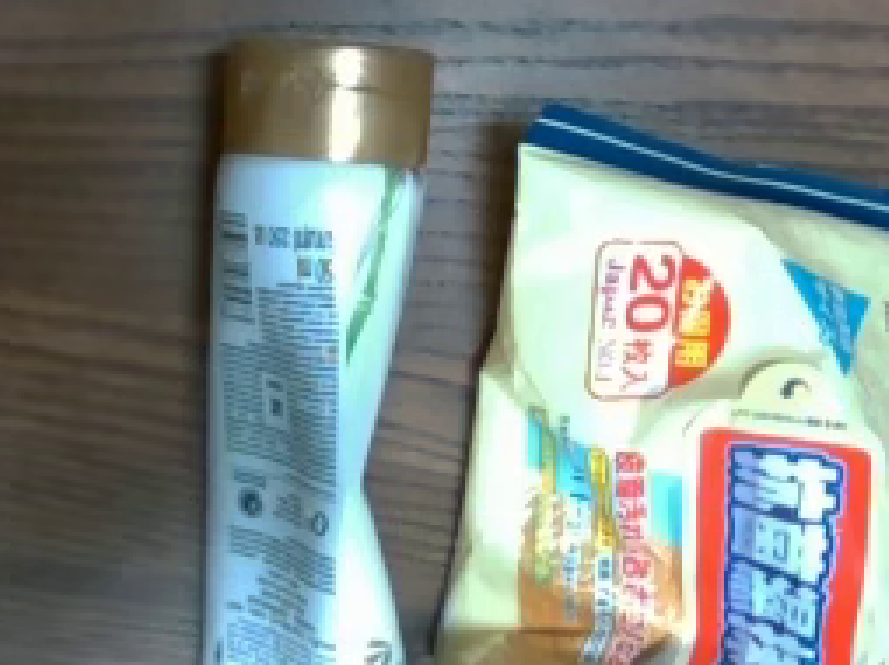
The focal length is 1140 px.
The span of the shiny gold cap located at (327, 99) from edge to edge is 0.024 m.
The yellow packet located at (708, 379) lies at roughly 0.275 m from the camera.
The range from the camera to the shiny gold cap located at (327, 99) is 0.244 m.
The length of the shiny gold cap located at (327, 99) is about 0.046 m.
